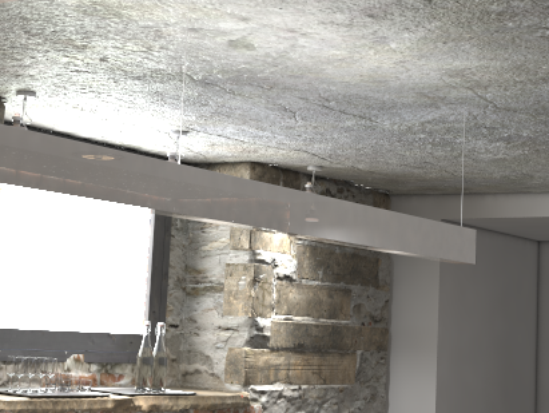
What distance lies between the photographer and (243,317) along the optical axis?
5564mm

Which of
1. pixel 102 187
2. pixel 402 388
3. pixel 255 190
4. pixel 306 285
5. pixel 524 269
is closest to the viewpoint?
pixel 102 187

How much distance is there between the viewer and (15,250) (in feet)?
15.8

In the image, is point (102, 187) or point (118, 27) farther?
point (118, 27)

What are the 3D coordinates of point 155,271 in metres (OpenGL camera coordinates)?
(-0.56, -0.31, -5.53)

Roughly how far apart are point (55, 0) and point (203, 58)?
666 mm

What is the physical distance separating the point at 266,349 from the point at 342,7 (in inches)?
120

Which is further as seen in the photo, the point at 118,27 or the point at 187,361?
the point at 187,361

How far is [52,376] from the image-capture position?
15.0ft

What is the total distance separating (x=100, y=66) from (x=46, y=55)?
7.5 inches

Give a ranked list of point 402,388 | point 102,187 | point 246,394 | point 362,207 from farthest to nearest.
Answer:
point 402,388 → point 246,394 → point 362,207 → point 102,187

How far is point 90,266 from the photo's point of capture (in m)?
5.20

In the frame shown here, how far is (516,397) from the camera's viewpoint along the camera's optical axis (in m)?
7.33

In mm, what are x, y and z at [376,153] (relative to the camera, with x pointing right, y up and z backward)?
(433, 232, -5165)

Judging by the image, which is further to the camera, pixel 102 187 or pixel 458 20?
pixel 458 20

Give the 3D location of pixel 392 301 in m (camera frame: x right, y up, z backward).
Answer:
(0.64, -0.52, -6.66)

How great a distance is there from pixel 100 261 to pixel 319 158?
109 centimetres

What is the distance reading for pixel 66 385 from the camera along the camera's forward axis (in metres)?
4.63

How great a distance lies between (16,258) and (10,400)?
77 cm

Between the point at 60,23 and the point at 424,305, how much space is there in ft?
12.6

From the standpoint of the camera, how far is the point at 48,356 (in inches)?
195

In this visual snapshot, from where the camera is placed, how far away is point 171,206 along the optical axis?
2633mm

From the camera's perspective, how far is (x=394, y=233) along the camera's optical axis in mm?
3488
